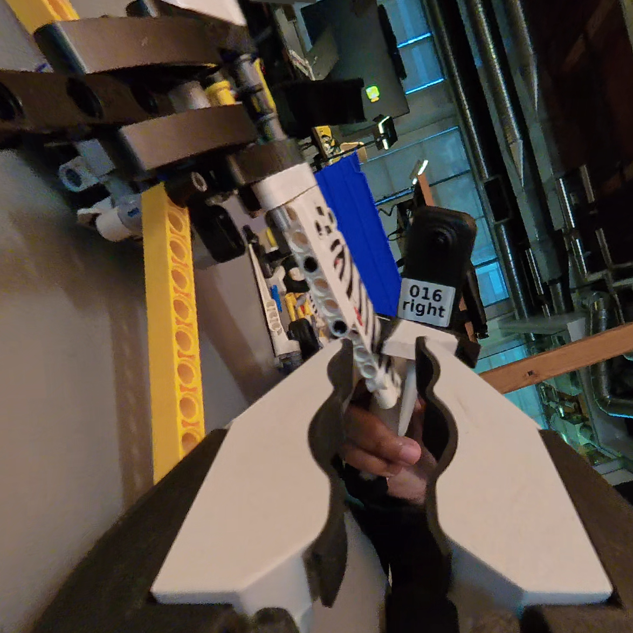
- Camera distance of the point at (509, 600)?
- 5.4 cm.
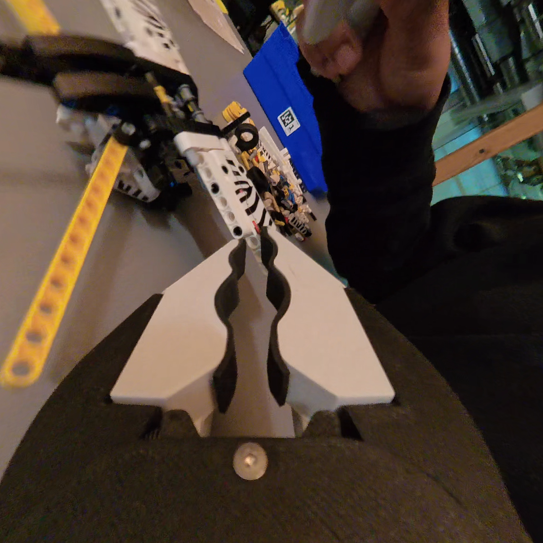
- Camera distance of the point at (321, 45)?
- 16.4 cm.
